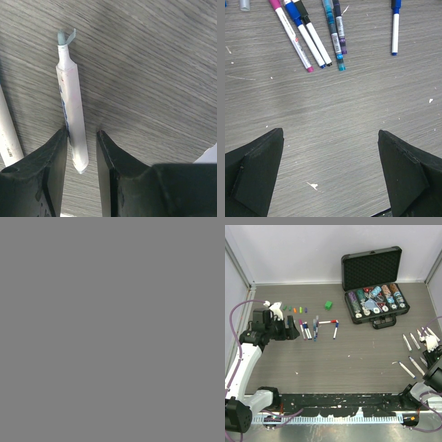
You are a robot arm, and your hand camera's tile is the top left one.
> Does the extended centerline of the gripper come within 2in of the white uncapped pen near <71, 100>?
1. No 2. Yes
2
